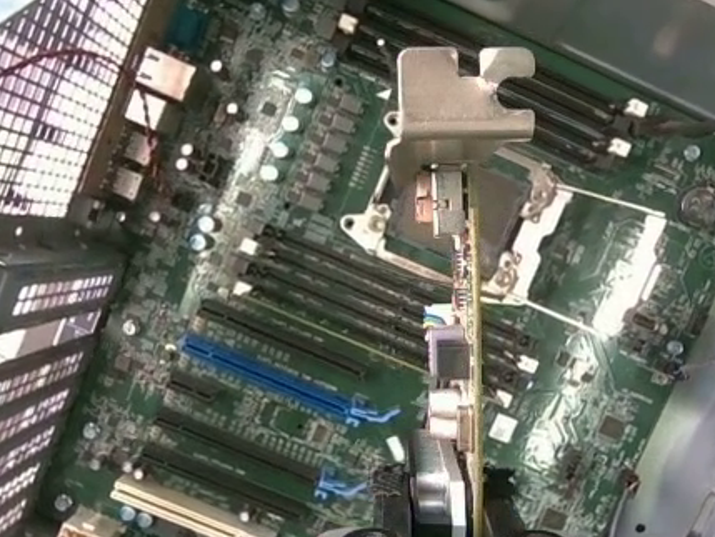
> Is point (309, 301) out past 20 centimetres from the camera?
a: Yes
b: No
a: Yes
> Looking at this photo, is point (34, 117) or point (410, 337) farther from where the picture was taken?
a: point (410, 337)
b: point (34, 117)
a: point (410, 337)
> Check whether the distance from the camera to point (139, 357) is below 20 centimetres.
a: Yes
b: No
b: No
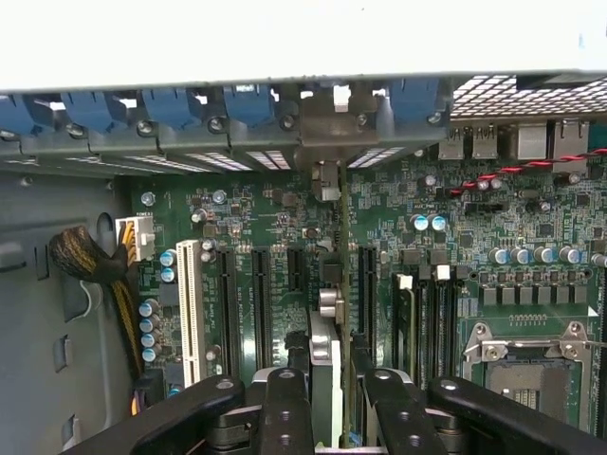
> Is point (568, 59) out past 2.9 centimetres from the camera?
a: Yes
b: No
a: Yes
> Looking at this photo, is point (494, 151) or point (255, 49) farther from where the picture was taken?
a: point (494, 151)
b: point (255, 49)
a: point (494, 151)
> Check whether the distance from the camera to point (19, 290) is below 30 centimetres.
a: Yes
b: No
a: Yes
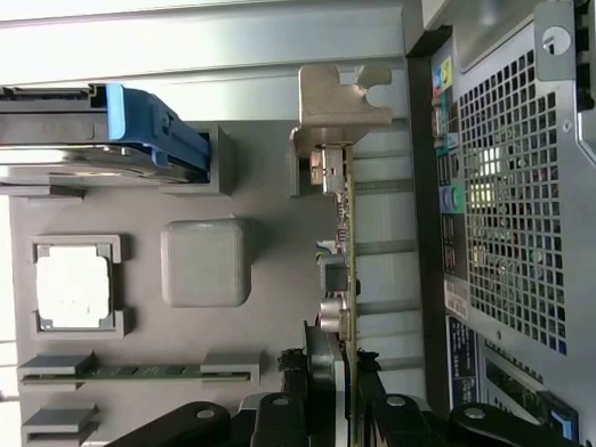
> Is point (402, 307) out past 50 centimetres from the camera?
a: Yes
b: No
b: No
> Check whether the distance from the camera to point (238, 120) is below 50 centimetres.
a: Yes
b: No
a: Yes
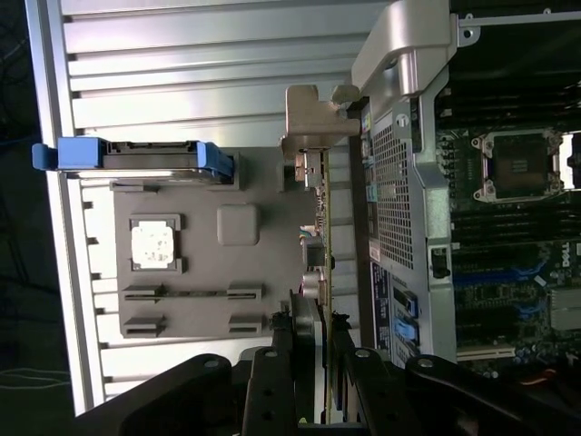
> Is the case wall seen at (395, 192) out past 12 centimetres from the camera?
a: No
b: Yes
b: Yes
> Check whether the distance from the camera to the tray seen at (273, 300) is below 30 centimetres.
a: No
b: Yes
a: No
